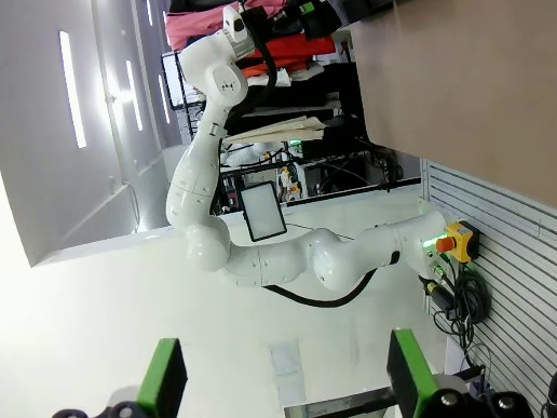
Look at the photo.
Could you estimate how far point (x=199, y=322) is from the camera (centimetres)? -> 186.7 centimetres
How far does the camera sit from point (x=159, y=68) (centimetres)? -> 622.5 centimetres
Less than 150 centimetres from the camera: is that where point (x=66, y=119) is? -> No
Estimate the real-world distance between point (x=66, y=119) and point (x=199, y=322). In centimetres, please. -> 197.2 centimetres
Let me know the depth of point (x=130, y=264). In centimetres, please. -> 174.2 centimetres
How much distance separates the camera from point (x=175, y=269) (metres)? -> 1.792 metres
